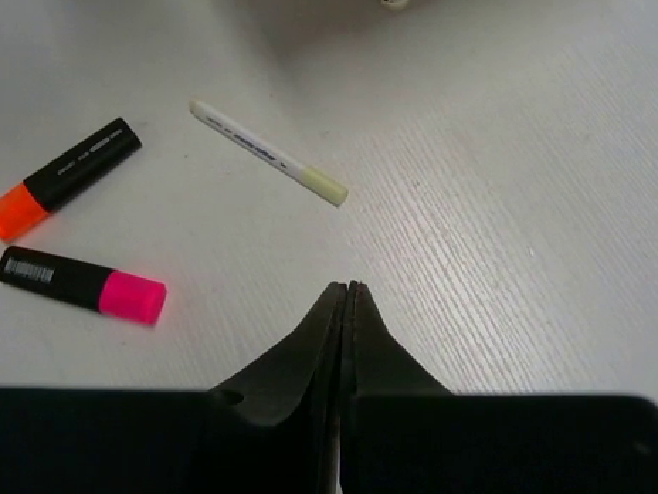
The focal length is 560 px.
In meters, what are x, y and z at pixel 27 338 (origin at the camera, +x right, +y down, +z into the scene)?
(-0.185, 0.056, 0.356)

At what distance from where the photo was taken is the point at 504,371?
32.3cm

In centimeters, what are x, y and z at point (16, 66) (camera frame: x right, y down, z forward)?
(-22.0, -12.7, 40.3)

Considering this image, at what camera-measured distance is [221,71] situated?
1.269 feet

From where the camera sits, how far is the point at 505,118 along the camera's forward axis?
35.9 centimetres

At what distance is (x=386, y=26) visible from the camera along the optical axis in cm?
38.3

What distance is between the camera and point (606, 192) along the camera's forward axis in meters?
0.342

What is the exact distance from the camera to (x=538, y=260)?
1.102 feet

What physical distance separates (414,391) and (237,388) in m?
0.026

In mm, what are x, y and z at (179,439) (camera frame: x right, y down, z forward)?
(-9, 11, 33)

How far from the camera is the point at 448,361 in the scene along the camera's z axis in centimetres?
32.8

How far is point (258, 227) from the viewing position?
35.8cm

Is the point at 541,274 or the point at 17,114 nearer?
the point at 541,274

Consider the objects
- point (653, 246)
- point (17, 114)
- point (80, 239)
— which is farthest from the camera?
point (17, 114)

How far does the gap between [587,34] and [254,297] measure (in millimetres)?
287

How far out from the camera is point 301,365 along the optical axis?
9.2cm

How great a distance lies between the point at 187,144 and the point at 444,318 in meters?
0.203

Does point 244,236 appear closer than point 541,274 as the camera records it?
No

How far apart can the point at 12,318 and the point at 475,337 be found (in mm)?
287

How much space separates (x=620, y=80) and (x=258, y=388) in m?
0.370

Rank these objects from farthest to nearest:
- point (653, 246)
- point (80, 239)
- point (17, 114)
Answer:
point (17, 114), point (80, 239), point (653, 246)

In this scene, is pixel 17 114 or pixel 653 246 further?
pixel 17 114

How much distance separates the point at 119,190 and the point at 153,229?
1.43 inches
